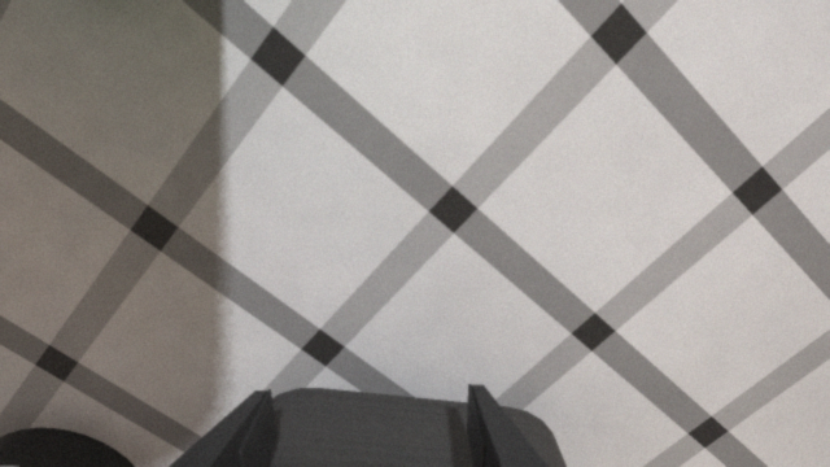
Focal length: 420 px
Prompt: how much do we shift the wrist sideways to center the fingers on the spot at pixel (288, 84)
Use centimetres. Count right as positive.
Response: -2.0

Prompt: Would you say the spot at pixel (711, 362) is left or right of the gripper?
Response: right

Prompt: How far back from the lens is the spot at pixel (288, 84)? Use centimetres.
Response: 10.7

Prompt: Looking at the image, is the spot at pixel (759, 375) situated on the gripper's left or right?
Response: right

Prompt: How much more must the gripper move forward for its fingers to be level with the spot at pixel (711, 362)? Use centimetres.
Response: 2.2

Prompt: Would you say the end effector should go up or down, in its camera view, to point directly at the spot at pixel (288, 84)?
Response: up

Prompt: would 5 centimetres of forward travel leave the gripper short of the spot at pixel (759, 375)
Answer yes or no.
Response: no

